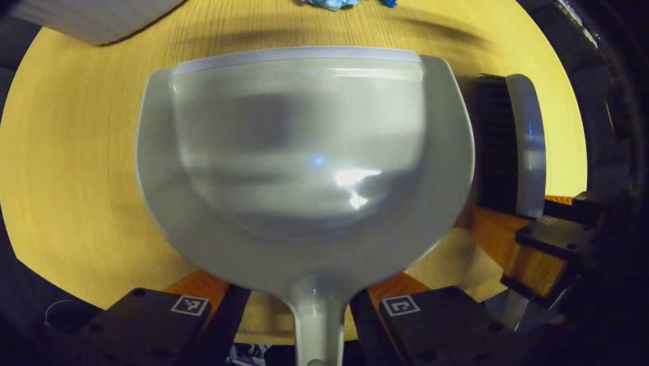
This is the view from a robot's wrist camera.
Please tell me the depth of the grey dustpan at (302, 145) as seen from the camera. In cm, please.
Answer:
Roughly 15.2cm.
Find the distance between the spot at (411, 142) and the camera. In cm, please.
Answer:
15.7cm or so.
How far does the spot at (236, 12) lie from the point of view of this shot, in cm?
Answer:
The depth is 16.1cm.
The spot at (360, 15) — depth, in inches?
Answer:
About 7.3in from the camera.
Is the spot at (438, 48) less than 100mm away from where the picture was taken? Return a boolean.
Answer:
False
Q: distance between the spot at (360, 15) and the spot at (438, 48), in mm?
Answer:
Close to 101mm.
